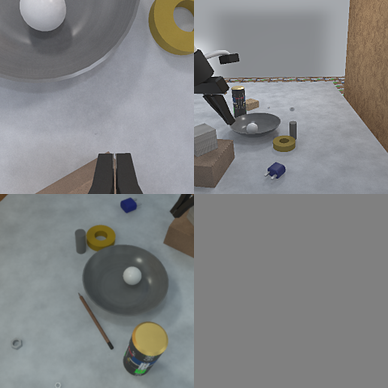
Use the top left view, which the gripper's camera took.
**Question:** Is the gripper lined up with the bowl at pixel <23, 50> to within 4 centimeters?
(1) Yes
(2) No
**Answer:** (2) No

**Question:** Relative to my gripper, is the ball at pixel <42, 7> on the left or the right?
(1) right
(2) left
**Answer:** (2) left

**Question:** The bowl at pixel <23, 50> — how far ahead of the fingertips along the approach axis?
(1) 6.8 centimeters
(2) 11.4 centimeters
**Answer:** (2) 11.4 centimeters

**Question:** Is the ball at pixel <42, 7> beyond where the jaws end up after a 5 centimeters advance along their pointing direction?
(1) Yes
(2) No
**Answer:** (1) Yes

